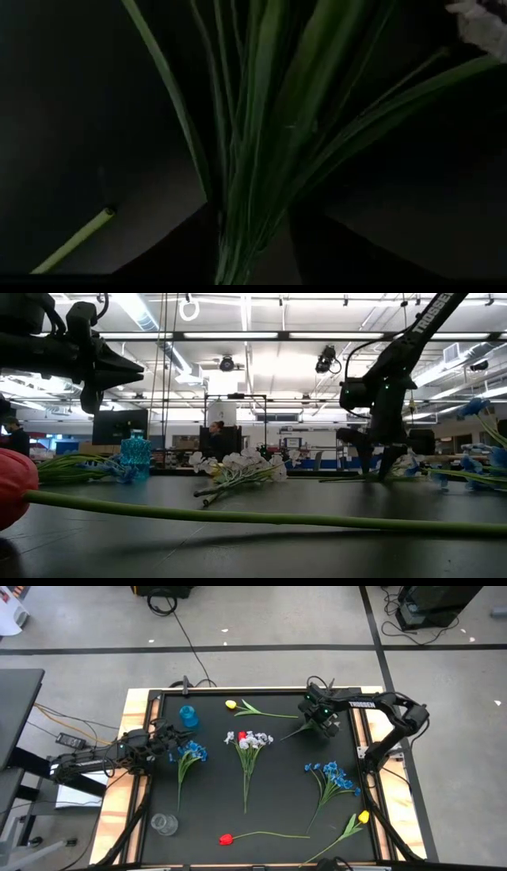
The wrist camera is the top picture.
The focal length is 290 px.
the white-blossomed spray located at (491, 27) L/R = right
